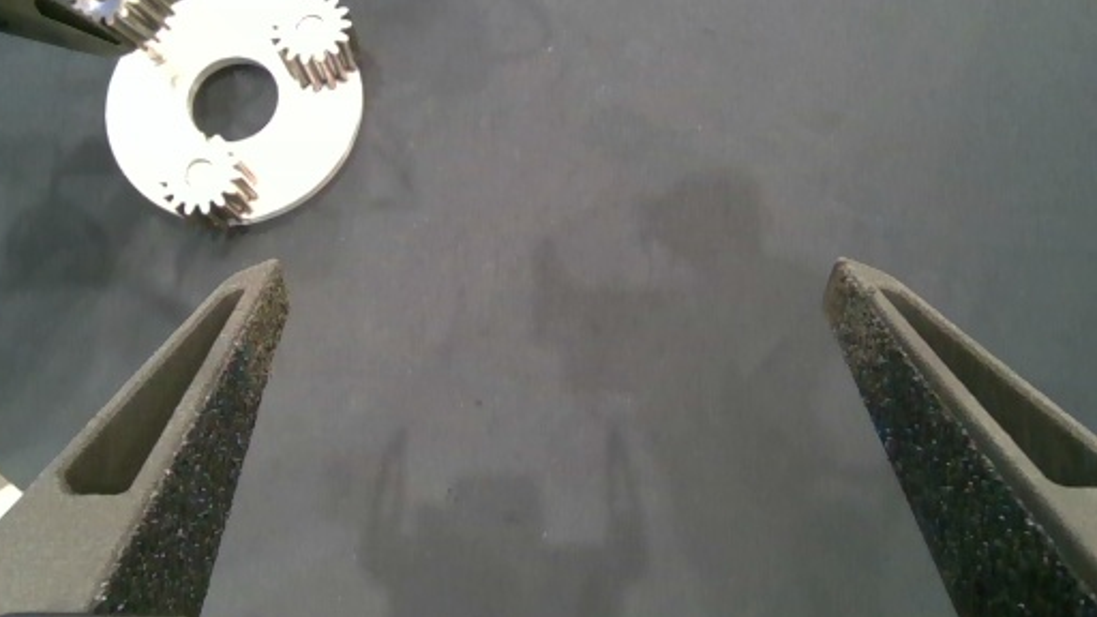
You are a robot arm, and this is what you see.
1. I need the width of the small silvery-white spur gear at (x=208, y=187).
4.1 cm
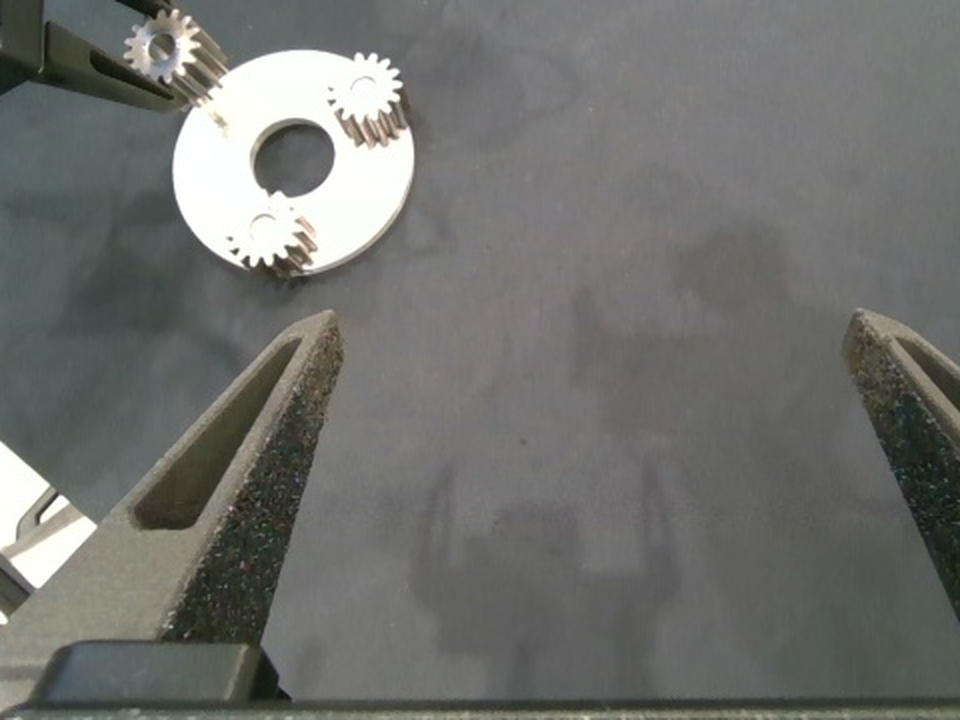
2. I need the width of the gear at (x=367, y=97).
4.1 cm
